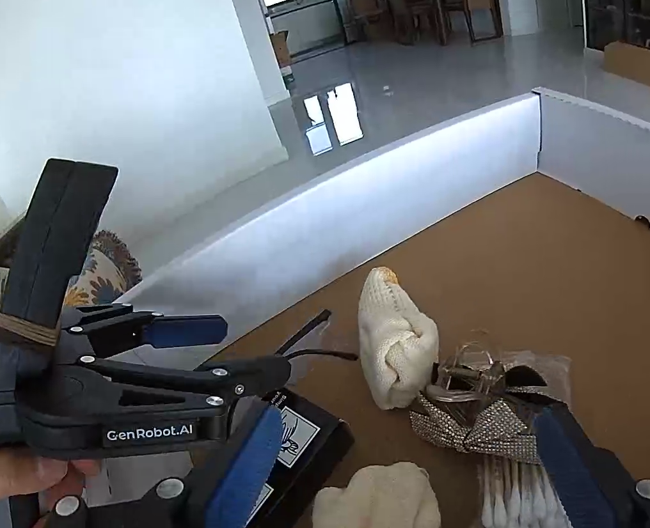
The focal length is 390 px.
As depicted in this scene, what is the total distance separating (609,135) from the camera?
0.276 m

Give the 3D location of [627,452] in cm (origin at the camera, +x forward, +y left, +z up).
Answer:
(15.3, -16.6, -10.5)

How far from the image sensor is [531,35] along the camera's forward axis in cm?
327.5

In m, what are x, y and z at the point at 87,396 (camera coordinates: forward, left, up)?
(0.122, 0.092, -0.045)

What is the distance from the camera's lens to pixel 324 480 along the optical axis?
0.204 metres

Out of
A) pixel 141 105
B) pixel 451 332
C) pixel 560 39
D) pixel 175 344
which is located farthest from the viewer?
pixel 560 39

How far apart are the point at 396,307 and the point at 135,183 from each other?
5.902 ft

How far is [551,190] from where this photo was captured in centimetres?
34.6

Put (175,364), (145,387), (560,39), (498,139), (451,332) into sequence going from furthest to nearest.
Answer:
(560,39)
(498,139)
(175,364)
(451,332)
(145,387)

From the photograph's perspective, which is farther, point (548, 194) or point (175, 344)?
point (548, 194)

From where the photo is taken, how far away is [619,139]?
0.267 metres

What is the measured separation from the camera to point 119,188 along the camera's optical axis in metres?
1.673

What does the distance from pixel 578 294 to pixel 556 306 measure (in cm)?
2.1

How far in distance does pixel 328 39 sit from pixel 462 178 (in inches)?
207.02

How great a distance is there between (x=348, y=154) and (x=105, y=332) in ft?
6.161

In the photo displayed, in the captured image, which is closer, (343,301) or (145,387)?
(145,387)

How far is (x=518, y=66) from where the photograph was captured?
8.106 ft

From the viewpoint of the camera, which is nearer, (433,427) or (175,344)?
(433,427)

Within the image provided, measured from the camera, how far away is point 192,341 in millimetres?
227

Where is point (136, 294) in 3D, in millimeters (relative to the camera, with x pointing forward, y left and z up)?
(262, 138, -18)

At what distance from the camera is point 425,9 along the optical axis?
138.69 inches

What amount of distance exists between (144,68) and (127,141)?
336mm

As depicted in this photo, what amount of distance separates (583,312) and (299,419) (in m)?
0.207
